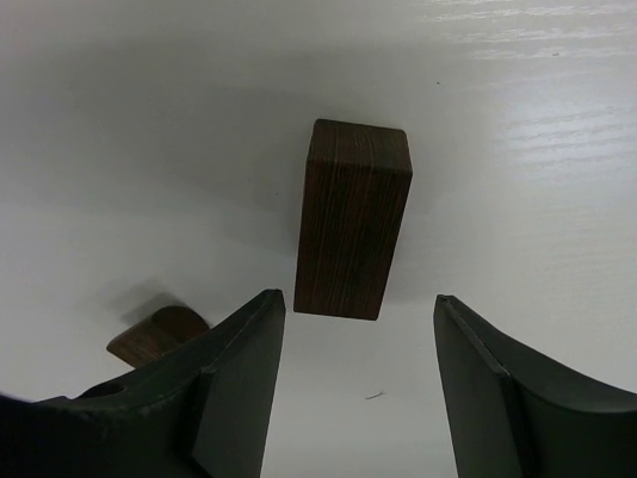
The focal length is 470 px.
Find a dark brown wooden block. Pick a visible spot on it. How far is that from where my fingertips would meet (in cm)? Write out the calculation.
Where the fingertips would meet: pixel (355, 303), depth ~ 14.9 cm
Dark brown wooden block: pixel (359, 163), depth ~ 12.8 cm
Ahead = object depth - fingertip depth = 12.8 - 14.9 = -2.1 cm
Right of the fingertips ~ 0.2 cm
Down from the fingertips ~ -4.1 cm
Distance = sqrt(ahead**2 + right**2 + down**2) = sqrt((-2.1)**2 + 0.2**2 + (-4.1)**2) = 4.6 cm
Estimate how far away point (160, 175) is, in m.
0.16
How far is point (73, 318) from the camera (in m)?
0.20
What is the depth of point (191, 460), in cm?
6.8
